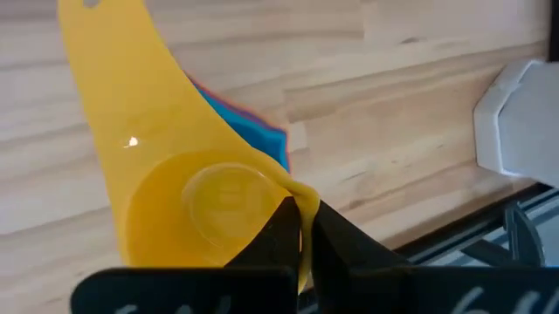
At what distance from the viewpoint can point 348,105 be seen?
0.795 feet

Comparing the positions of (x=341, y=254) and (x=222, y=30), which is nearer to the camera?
(x=341, y=254)

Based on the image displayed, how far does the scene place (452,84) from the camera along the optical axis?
0.281 m

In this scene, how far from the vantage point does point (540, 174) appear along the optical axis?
26.6cm

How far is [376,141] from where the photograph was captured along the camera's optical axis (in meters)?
0.261

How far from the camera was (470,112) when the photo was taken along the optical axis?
0.979 ft

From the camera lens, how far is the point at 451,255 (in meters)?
0.303

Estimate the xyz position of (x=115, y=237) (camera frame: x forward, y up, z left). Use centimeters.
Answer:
(19.4, -5.6, 11.1)

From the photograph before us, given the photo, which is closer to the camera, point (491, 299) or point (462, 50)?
point (491, 299)

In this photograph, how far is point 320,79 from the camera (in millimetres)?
228

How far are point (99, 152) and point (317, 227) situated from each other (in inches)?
5.69

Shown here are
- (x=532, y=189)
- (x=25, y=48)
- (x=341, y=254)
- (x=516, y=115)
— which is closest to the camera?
(x=341, y=254)

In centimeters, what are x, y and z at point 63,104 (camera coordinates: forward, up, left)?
(16.9, 3.2, 12.9)

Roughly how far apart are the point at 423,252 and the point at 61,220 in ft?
1.042

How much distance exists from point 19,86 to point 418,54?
0.302 m

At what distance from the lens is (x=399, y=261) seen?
0.060m

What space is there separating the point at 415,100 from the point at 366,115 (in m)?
0.058

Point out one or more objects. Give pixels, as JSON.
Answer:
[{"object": "yellow measuring cup", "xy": [188, 187]}]
